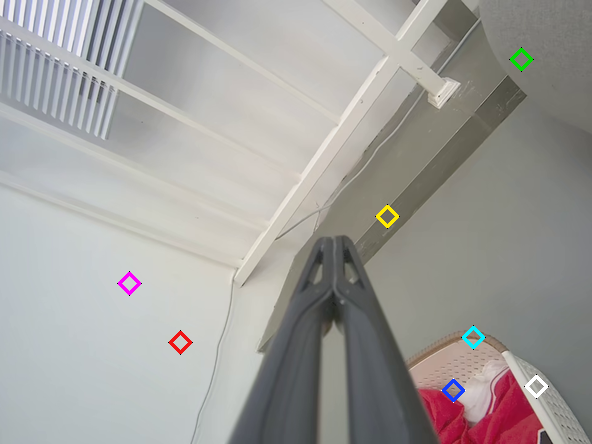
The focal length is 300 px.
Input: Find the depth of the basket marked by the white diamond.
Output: It's 287 mm away.
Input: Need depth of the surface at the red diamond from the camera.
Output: Its depth is about 997 mm.
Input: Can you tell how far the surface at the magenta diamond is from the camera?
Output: About 949 mm.
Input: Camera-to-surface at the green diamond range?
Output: That's 325 mm.
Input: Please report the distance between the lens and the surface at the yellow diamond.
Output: 752 mm or so.
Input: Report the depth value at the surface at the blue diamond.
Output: Maybe 434 mm.
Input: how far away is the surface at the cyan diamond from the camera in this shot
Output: The camera is 355 mm from the surface at the cyan diamond.
